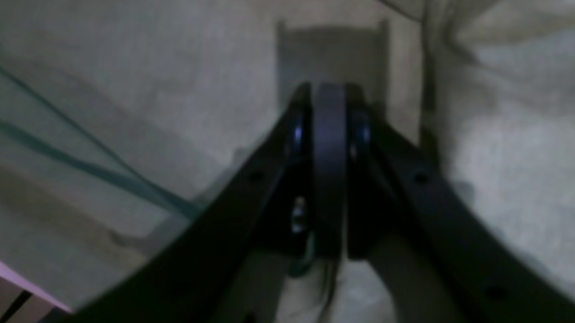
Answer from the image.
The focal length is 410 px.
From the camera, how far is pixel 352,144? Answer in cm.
The camera is 9.2 cm from pixel 352,144.
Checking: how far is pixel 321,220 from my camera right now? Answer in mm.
Somewhere near 93 mm.
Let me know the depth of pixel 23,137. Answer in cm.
Maybe 16.7 cm.
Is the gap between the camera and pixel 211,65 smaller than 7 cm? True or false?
False
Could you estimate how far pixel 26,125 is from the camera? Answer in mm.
Depth: 165 mm.
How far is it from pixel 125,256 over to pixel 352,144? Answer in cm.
I'd say 12.1 cm.
